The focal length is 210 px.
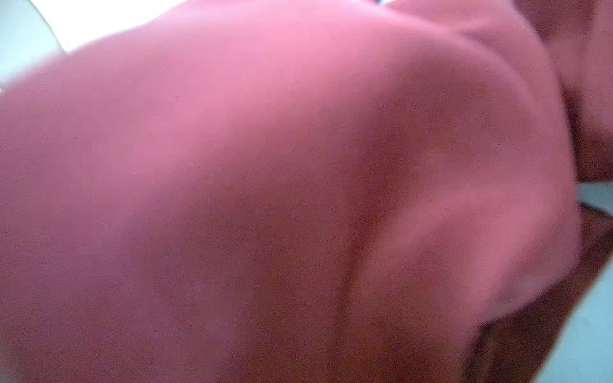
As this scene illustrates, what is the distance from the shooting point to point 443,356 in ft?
0.209
